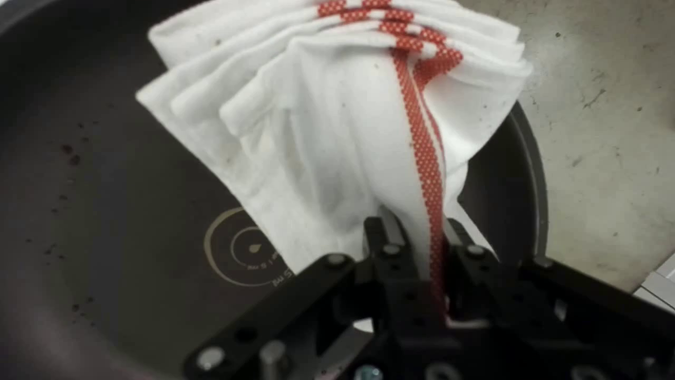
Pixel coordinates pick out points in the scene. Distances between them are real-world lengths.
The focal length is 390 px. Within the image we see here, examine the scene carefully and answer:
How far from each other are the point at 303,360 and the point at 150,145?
0.513 feet

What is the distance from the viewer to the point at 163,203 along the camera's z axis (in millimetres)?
217

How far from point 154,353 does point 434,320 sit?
23.5 centimetres

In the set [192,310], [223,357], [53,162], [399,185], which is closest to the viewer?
[223,357]

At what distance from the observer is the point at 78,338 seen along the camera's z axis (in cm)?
23.4

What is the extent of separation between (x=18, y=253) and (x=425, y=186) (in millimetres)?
216

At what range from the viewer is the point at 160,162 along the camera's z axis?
0.684 feet

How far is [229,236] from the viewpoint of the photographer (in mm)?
233

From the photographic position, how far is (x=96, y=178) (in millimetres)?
205

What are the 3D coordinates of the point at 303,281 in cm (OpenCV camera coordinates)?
(-1.0, 2.6, 11.0)

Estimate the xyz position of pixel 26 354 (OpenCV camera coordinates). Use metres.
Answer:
(-0.174, 0.091, 0.216)

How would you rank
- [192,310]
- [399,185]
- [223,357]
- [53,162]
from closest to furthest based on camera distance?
[223,357] → [399,185] → [53,162] → [192,310]

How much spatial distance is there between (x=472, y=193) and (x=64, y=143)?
23.1cm

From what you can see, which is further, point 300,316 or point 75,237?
point 75,237

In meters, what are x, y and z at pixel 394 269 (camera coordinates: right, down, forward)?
(0.017, 0.024, 0.118)

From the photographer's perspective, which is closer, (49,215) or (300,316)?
(300,316)

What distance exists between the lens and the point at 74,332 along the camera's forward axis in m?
0.233

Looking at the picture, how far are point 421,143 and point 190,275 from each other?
0.574 ft

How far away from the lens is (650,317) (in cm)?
9.9

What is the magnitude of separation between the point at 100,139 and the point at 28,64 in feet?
0.140

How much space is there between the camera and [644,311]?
0.101m

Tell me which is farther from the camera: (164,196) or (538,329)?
(164,196)

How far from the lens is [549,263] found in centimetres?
12.1
